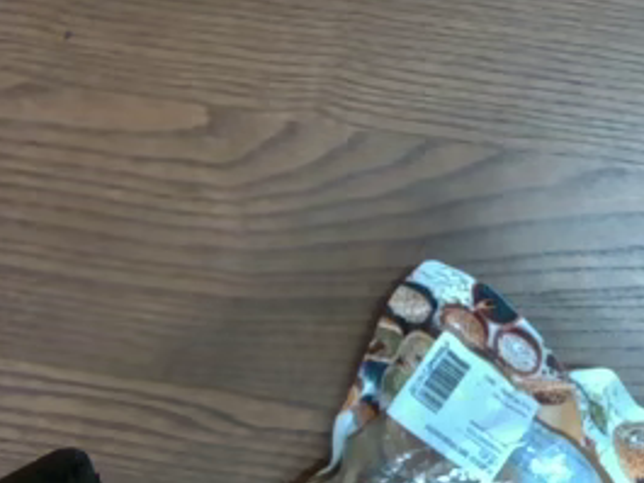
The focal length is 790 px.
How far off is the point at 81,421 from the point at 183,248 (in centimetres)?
8.6

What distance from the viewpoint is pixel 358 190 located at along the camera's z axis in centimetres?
35.6

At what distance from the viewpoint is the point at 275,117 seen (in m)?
0.366

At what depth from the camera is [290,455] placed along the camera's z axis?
0.356 metres

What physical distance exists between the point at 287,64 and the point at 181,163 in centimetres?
6.5

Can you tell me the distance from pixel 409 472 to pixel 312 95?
16.8 cm

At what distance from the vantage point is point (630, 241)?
1.076ft

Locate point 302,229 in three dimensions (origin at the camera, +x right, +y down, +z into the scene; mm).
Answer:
(-7, -5, 360)

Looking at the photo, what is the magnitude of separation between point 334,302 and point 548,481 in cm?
12.0

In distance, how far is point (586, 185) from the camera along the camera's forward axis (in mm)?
334

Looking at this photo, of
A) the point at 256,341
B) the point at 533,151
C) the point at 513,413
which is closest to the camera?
the point at 513,413

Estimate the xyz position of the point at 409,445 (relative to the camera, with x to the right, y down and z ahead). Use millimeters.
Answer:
(35, 80, 311)

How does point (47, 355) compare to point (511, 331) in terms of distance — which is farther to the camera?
point (47, 355)

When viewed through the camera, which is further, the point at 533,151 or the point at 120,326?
the point at 120,326

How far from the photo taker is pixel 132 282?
0.376m

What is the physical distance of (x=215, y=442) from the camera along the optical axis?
1.192 ft

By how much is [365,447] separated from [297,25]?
7.41 inches

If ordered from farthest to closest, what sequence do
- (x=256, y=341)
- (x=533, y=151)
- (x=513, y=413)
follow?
1. (x=256, y=341)
2. (x=533, y=151)
3. (x=513, y=413)

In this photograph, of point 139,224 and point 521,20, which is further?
point 139,224

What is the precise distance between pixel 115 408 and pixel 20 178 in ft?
0.366

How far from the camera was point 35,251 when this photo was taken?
386 mm

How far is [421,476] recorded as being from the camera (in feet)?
1.007

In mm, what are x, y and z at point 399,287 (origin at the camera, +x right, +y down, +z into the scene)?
(34, 20, 339)
